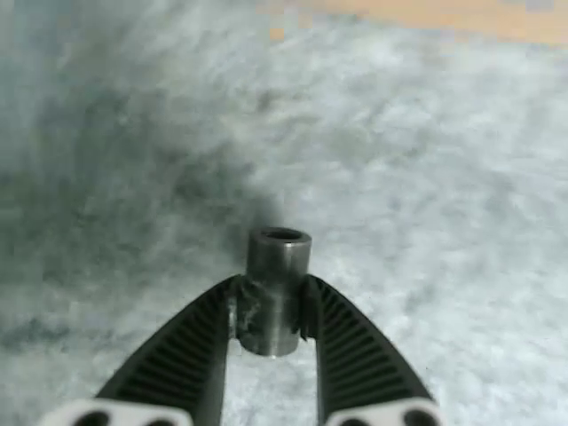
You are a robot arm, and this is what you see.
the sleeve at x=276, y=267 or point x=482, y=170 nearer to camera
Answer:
the sleeve at x=276, y=267
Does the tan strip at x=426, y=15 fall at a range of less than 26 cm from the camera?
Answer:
yes
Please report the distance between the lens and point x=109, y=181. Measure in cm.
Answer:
approx. 13.5 cm
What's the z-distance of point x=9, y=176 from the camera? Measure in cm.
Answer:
approx. 13.4 cm
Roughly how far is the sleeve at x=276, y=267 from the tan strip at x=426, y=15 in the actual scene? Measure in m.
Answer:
approx. 0.100 m
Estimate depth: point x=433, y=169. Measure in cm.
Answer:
approx. 14.0 cm
